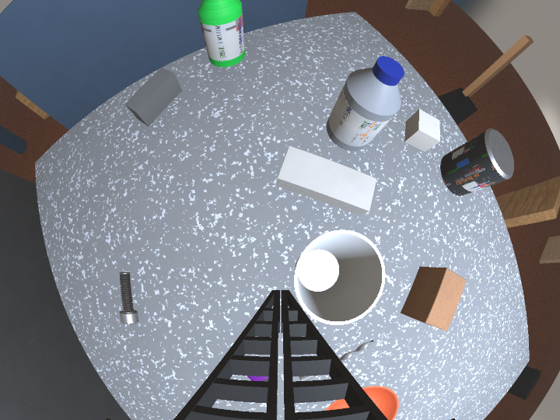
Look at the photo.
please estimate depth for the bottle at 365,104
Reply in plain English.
The camera is 20.6 cm from the bottle at 365,104.
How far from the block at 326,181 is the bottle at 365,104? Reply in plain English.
About 9.6 cm, straight-line.
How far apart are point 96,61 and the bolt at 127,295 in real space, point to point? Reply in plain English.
About 51.7 cm.
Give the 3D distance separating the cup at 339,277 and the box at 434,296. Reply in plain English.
My estimate is 12.2 cm.
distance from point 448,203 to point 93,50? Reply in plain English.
It's about 76.1 cm.
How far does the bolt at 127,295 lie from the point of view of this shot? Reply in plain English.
Maybe 23.2 cm.
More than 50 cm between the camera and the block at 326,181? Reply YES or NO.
NO
